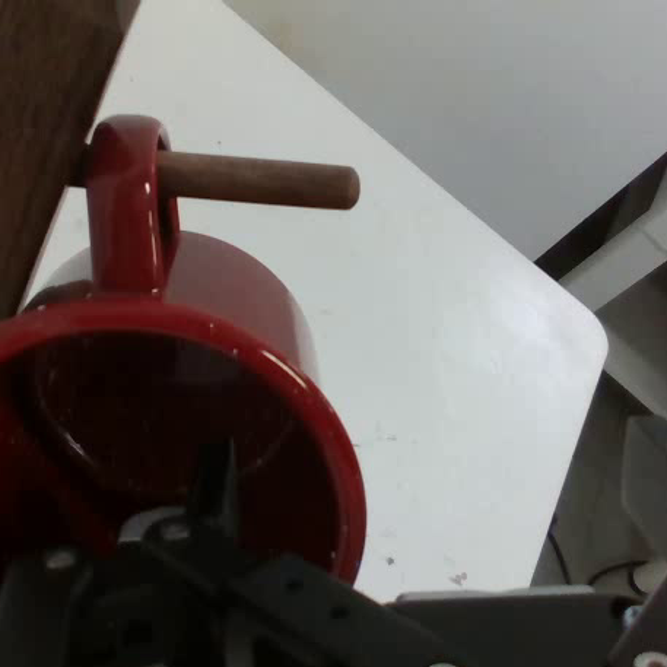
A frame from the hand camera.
Query: The slanted post at (18, 175) or the red mug at (127, 453), which one's closer?
A) the slanted post
B) the red mug
Result: A)
Query: Figure out the length of the round peg at (266, 181).
A) 1.7 in
B) 3.3 in
C) 12.6 in
D) 6.4 in
Result: A)
Query: Distance between the round peg at (266, 181) and the slanted post at (18, 175) please
A) 0.8 in
B) 1.3 in
C) 0.5 in
D) 2.1 in
Result: D)
